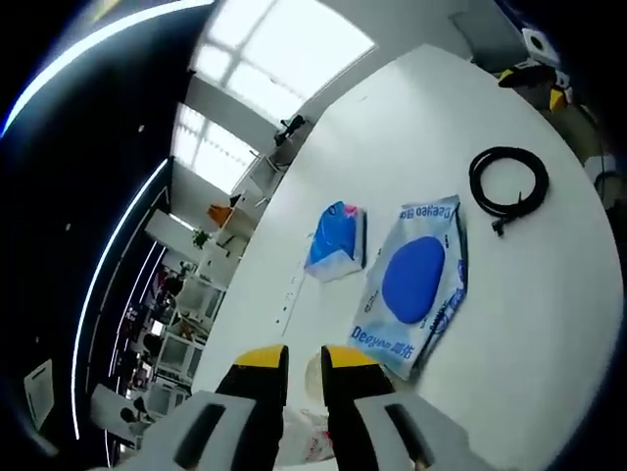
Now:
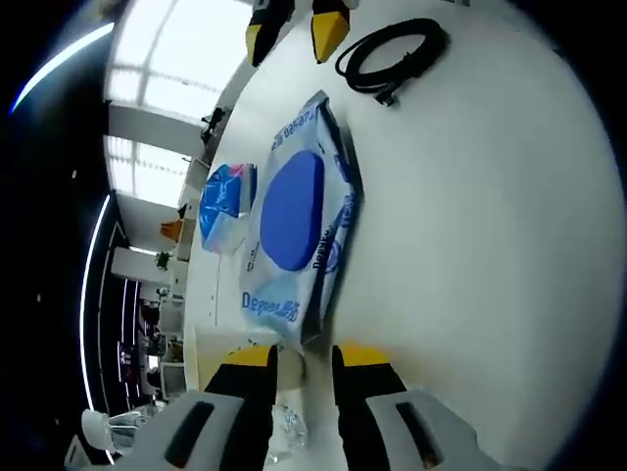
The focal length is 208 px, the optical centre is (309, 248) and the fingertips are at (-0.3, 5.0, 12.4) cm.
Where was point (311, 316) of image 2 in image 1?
[419, 358]
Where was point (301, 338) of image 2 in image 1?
[410, 370]
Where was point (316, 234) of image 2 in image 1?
[430, 304]
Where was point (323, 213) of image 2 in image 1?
[438, 291]
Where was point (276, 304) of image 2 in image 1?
[386, 343]
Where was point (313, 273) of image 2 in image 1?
[428, 332]
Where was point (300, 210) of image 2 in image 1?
[421, 283]
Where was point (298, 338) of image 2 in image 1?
[408, 370]
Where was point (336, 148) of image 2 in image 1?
[461, 252]
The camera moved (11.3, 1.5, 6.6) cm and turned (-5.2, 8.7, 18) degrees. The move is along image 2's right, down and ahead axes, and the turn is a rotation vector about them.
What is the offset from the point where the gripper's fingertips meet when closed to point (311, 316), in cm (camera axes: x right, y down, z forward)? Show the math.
In image 1: (419, 358)
Lens distortion: too large to triangulate
Depth: about 14.1 cm
Right of the camera = (x - centre x) * depth / focal length = (311 - 309) * 14.1 / 208 = 0.1 cm
Down from the camera = (y - centre y) * depth / focal length = (316 - 248) * 14.1 / 208 = 4.6 cm
From the fingertips = (right, down, depth) - fingertips = (0.1, 4.6, 14.1) - (-0.3, 5.0, 12.4) = (0.4, -0.4, 1.7) cm
Would closing now pinch that exact spot? no
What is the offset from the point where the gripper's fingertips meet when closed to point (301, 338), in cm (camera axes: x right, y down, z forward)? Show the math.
In image 1: (410, 370)
Lens distortion: too large to triangulate
Depth: about 13.8 cm
Right of the camera: about -0.6 cm
Down from the camera: about 6.3 cm
From the fingertips = (right, down, depth) - fingertips = (-0.6, 6.3, 13.8) - (-0.3, 5.0, 12.4) = (-0.3, 1.3, 1.4) cm
Would closing now pinch that exact spot? maybe
